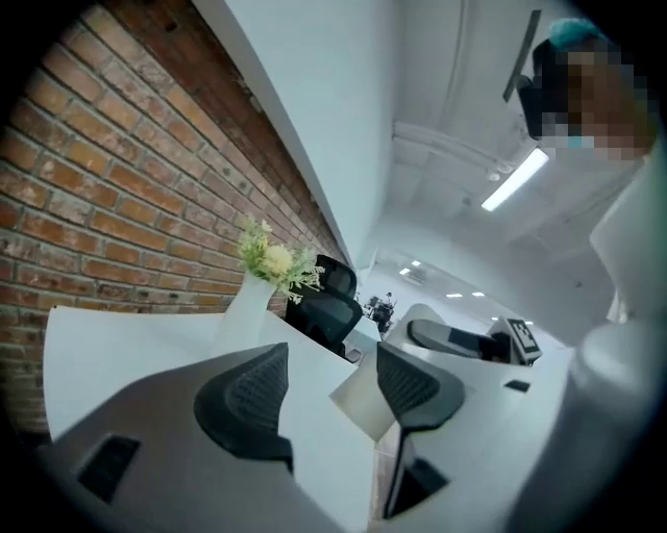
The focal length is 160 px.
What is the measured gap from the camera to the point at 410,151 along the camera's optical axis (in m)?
1.85

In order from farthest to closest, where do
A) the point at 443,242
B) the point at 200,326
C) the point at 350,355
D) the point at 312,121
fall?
1. the point at 443,242
2. the point at 350,355
3. the point at 312,121
4. the point at 200,326

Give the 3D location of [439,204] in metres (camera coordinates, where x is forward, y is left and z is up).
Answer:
(2.619, -2.048, 1.194)

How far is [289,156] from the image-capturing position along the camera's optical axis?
2.069 feet

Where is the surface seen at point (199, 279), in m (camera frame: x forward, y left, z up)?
(0.491, 0.510, -0.053)

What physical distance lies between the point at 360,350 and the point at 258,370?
1.42 m

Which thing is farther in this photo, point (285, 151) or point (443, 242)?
point (443, 242)

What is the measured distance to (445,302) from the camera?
4.59 m

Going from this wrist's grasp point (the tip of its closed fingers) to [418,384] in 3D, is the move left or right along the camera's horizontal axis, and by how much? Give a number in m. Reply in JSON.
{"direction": "right", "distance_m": 0.030}

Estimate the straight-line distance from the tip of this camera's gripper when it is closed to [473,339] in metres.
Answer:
0.14

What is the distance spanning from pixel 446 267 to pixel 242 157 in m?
3.34

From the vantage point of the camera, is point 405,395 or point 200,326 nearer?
point 405,395

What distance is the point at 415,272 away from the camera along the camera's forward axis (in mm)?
4982

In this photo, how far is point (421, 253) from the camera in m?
2.79

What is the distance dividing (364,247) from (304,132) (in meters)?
2.64

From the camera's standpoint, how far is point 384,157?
154.4cm

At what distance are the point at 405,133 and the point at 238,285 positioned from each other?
7.163ft

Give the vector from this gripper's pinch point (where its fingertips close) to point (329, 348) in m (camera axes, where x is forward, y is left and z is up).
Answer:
(0.742, 0.032, -0.428)

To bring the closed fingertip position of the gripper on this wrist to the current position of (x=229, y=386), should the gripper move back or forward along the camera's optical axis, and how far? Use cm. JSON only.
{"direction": "back", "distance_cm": 6.7}

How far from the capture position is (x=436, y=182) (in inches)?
84.93

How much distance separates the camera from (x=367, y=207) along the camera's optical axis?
5.964ft

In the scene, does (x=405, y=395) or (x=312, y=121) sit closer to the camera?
(x=405, y=395)

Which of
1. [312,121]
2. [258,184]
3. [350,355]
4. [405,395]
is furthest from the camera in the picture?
[350,355]

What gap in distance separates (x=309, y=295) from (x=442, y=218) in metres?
3.30

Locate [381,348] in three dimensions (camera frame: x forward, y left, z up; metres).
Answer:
(0.089, -0.030, -0.051)

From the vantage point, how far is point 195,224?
40.6 cm

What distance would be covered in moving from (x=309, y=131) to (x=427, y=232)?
3.08 meters
